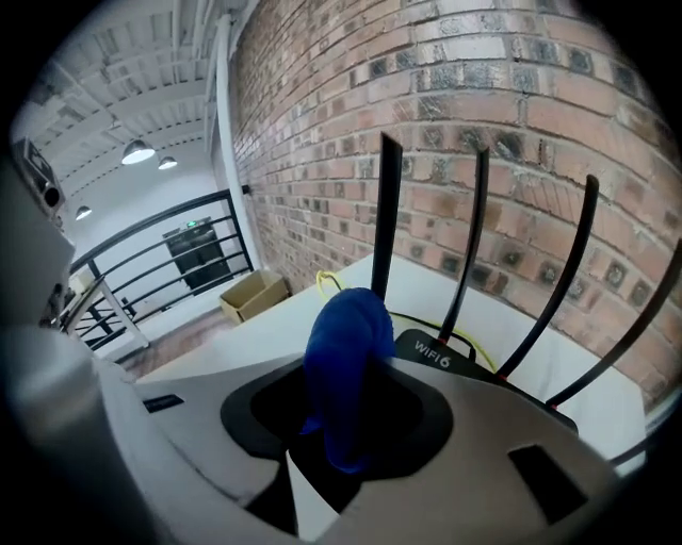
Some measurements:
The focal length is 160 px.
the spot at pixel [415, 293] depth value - 28.7 centimeters.
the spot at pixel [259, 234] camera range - 151.9 centimeters.
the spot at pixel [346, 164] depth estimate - 40.4 centimeters.
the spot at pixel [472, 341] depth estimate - 18.6 centimeters.
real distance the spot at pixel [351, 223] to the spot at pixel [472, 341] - 42.9 centimeters.
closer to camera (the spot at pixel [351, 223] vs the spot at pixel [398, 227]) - The spot at pixel [398, 227].
